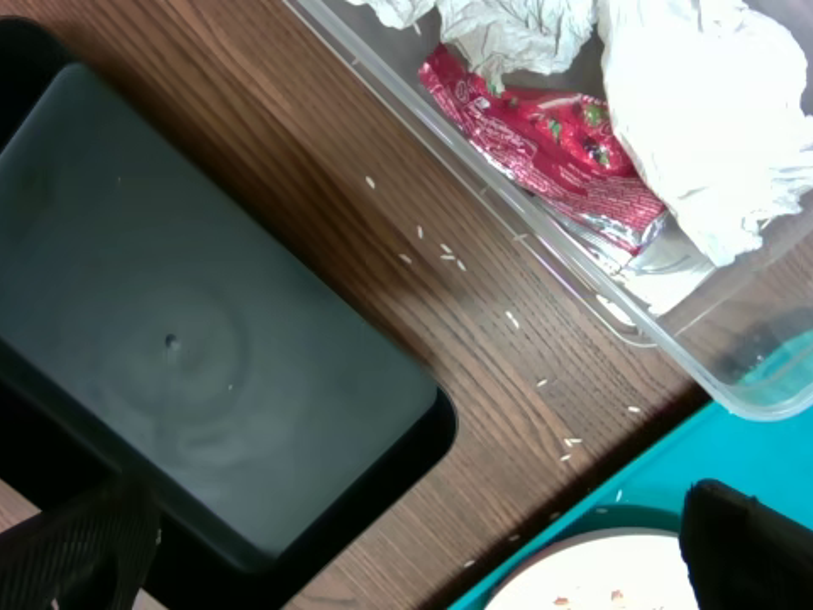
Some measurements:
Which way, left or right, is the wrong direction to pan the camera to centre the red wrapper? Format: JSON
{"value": "left"}
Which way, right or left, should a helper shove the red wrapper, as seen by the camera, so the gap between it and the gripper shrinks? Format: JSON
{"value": "left"}
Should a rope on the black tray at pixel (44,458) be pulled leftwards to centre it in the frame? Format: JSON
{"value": "no"}
